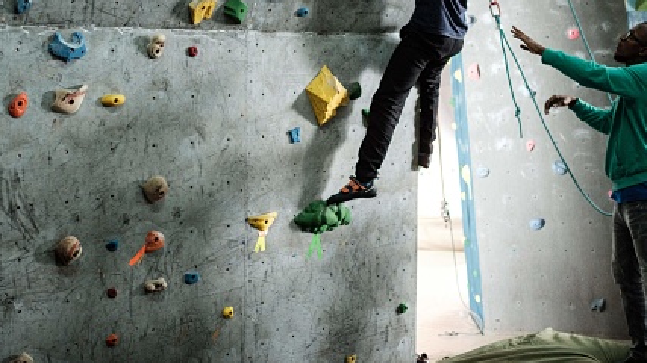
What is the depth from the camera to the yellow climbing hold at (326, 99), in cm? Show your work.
Edge pixels: (308, 82), (336, 114)
Actual size across the view: about 16.0 cm
Size in pixels = sqrt((336 - 308)^2 + (114 - 82)^2) = 43 px
Focal length: about 950 px
Distance = focal length * actual size / size in pixels = 950 * 16.0 / 43 = 353.5 cm
